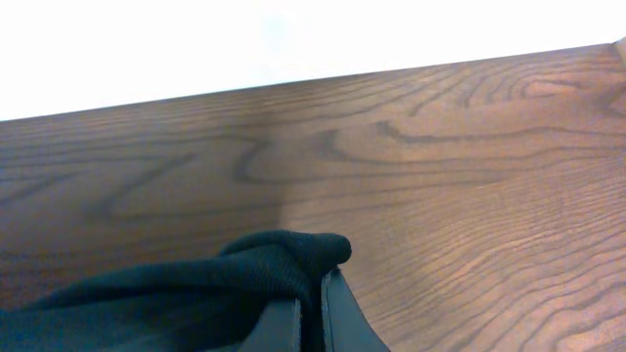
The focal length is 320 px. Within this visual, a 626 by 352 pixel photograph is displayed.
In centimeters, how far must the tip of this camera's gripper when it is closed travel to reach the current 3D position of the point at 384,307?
24.8

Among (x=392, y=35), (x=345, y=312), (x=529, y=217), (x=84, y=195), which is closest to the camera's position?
(x=345, y=312)

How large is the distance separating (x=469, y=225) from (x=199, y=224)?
28.5 cm

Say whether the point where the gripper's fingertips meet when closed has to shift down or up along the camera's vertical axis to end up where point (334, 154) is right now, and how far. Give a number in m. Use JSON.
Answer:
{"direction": "up", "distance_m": 0.057}

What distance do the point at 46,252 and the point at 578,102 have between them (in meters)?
0.629

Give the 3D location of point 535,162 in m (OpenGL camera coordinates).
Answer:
(0.274, 0.014, -0.382)

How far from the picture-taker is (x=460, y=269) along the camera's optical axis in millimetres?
333

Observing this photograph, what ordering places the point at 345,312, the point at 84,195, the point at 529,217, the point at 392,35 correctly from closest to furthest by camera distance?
the point at 345,312 < the point at 84,195 < the point at 392,35 < the point at 529,217

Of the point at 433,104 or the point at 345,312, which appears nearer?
the point at 345,312

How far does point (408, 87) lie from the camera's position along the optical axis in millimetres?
383

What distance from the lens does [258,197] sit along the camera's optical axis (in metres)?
0.321

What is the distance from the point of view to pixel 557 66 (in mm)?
428

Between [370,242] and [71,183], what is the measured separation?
0.295 m

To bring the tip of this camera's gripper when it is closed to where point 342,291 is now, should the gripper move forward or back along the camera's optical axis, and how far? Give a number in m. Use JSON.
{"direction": "back", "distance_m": 0.017}

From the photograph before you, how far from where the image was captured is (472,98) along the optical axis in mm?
393

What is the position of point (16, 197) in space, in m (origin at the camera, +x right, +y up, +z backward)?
(-0.268, -0.021, -0.287)

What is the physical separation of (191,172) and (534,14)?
0.422m

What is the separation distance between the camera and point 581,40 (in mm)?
431

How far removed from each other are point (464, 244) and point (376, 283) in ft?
0.355

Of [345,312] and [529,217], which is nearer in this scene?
[345,312]

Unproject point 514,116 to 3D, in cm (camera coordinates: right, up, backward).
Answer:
(25.6, 7.3, -39.5)

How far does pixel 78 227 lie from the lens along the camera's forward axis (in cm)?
28.9

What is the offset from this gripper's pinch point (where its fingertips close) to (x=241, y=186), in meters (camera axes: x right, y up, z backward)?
(-0.069, 0.023, -0.227)

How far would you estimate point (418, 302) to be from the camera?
31.7 cm

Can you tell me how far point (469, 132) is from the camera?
380 mm

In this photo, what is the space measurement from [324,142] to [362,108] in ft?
0.209

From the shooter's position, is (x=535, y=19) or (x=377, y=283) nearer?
(x=377, y=283)
